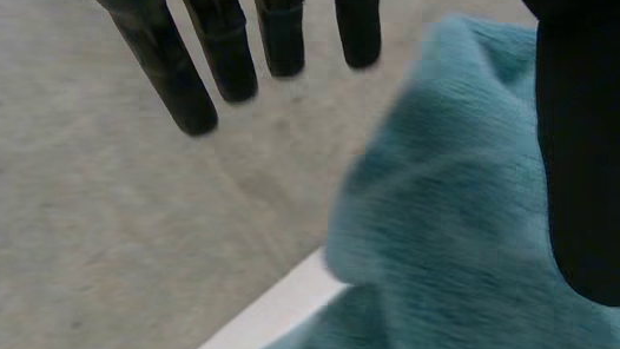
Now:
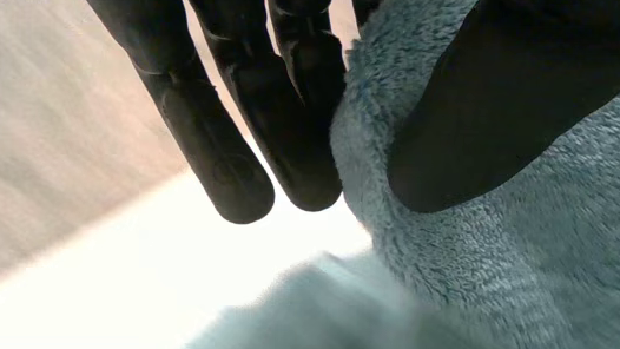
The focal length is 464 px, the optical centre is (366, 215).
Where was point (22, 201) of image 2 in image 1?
[276, 218]
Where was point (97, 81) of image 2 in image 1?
[322, 96]
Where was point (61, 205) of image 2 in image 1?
[307, 219]
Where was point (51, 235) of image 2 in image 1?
[302, 248]
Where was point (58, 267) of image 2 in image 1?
[314, 276]
